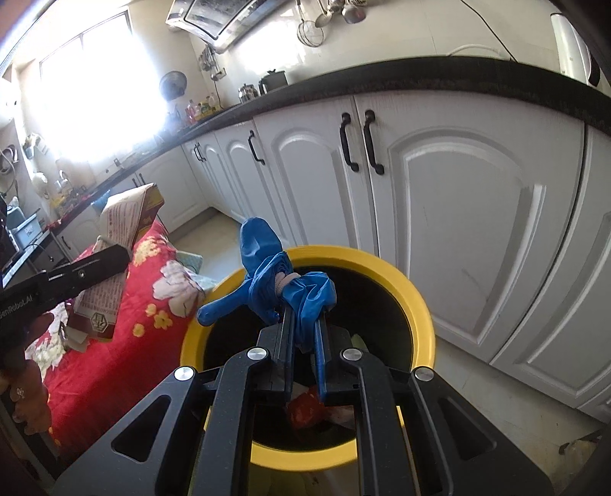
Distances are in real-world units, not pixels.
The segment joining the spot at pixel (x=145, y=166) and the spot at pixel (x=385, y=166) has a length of one hundred seventy centimetres.
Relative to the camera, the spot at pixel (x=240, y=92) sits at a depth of one hundred four centimetres.
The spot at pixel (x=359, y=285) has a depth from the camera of thirty centimetres.
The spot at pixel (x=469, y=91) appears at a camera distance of nineteen centimetres.
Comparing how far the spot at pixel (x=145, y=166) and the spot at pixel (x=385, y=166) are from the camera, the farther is the spot at pixel (x=145, y=166).
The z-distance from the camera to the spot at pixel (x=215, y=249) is one hundred forty-three centimetres.
